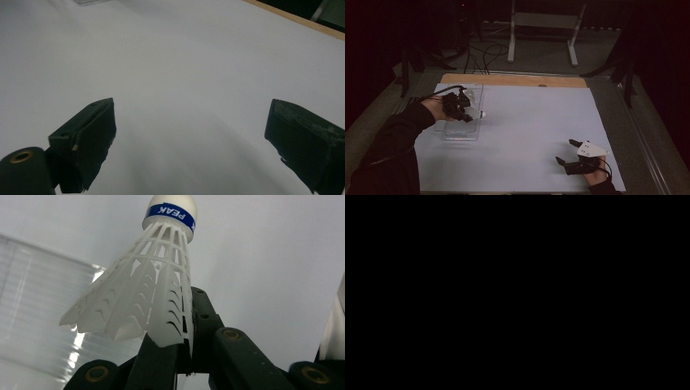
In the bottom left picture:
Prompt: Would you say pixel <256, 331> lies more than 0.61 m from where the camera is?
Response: No.

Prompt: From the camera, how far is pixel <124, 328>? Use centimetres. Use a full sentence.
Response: From the viewpoint of this photo, pixel <124, 328> is 8.2 cm away.

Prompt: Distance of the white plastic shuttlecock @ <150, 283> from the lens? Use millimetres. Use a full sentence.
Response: Looking through the camera, the white plastic shuttlecock @ <150, 283> is about 85 mm away.

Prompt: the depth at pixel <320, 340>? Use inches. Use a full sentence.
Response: Relative to the camera, pixel <320, 340> sits at a depth of 10.1 in.

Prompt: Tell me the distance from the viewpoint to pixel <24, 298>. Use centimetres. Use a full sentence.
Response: The distance between the lens and pixel <24, 298> is 24.6 cm.

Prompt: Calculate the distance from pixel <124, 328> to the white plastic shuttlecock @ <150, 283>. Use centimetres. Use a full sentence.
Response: A string stretched from pixel <124, 328> to the white plastic shuttlecock @ <150, 283> would measure 2.2 cm.

